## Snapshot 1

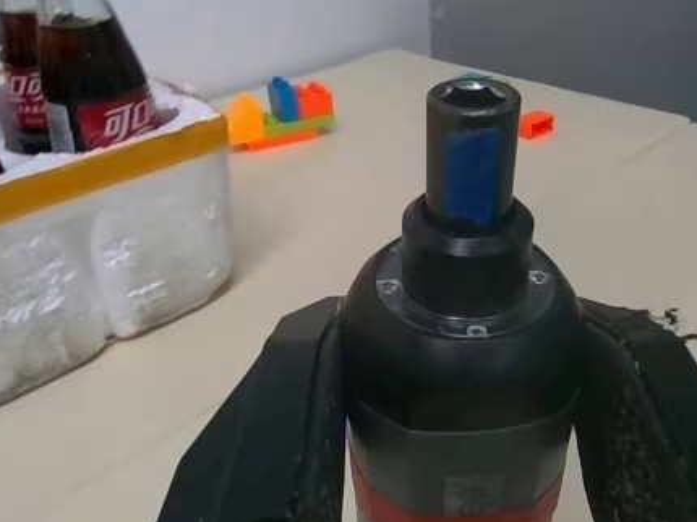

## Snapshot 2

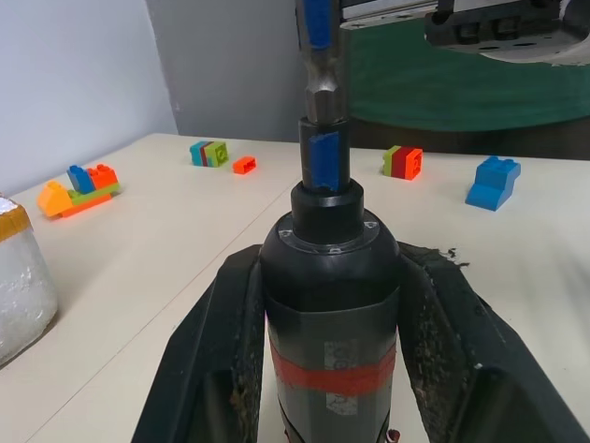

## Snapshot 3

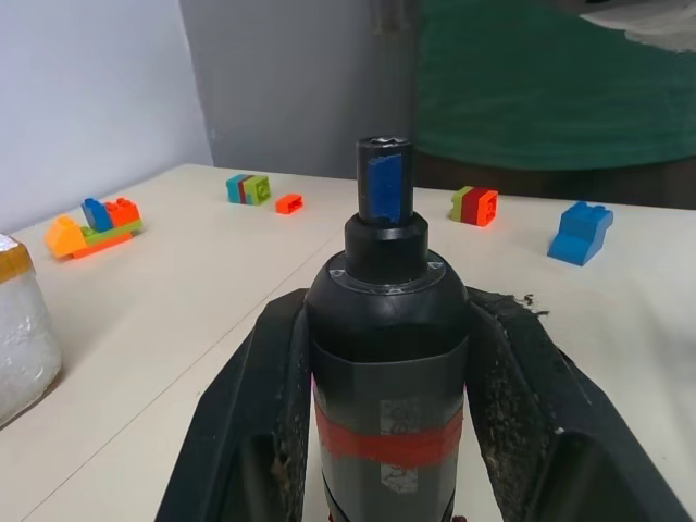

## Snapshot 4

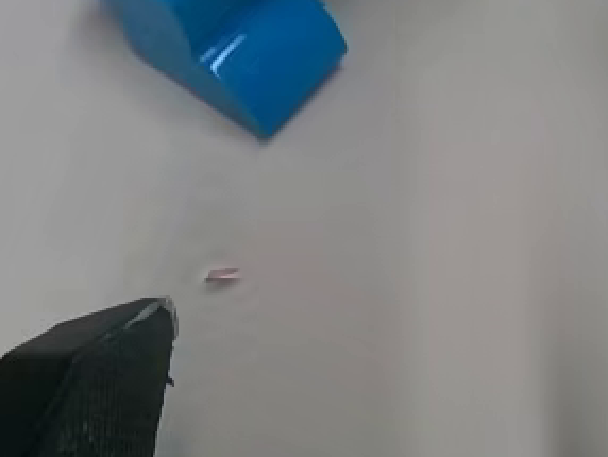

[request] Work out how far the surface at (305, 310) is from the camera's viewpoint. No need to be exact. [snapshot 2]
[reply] 8 centimeters.
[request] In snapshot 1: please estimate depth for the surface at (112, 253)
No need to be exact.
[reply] 30 centimeters.
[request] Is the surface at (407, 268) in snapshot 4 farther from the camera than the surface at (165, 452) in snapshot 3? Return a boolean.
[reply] False
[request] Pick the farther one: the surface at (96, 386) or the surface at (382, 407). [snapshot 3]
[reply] The surface at (96, 386).
